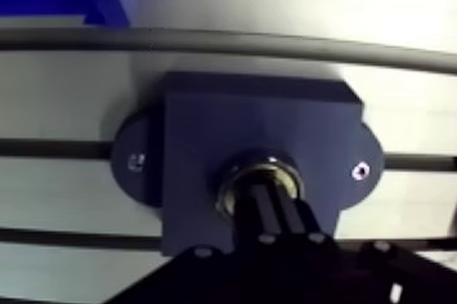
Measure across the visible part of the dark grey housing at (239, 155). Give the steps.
Physical size ~ 11.3 cm
Opposite edges: (111, 170), (378, 139)
Apparent size = sqrt((378 - 111)**2 + (170 - 139)**2) = 269 px
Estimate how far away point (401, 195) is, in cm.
22.5
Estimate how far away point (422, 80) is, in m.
0.20
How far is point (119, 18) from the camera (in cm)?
13.9
